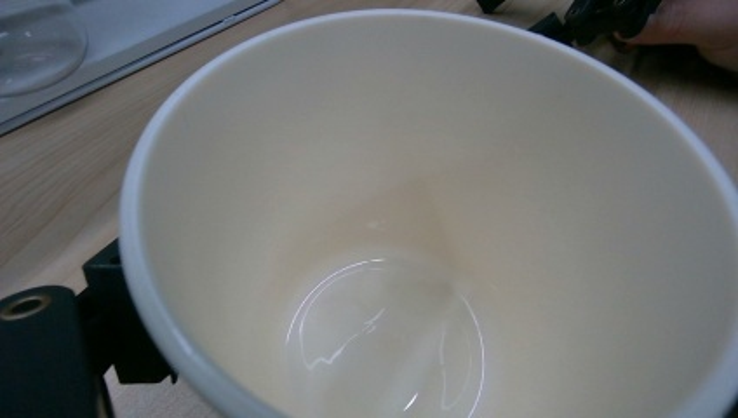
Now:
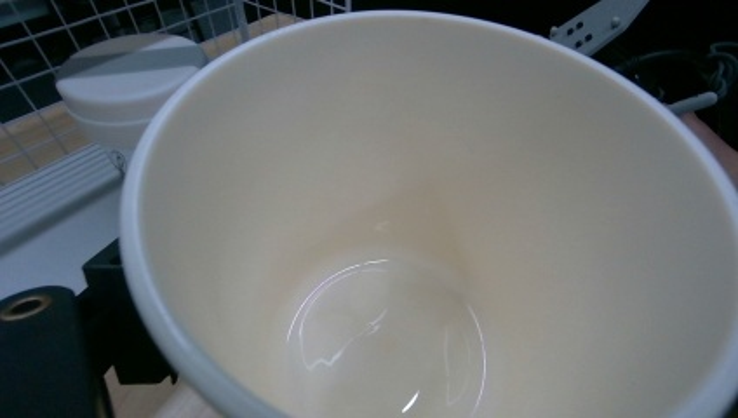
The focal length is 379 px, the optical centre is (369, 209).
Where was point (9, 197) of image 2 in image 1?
out of view
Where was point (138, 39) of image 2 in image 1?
out of view
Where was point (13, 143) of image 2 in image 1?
out of view
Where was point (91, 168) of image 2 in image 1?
out of view
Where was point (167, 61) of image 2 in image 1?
out of view
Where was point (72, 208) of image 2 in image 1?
out of view
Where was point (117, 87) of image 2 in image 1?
out of view
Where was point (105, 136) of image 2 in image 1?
out of view
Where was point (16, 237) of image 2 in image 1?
out of view
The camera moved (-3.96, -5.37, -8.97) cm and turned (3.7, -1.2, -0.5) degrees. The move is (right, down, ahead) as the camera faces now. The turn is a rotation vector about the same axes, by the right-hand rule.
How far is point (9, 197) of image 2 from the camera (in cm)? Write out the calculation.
In image 1: out of view, so can't triangulate
Estimated depth ≈ 29.6 cm
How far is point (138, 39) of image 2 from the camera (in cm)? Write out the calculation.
In image 1: out of view, so can't triangulate
Estimated depth ≈ 23.2 cm
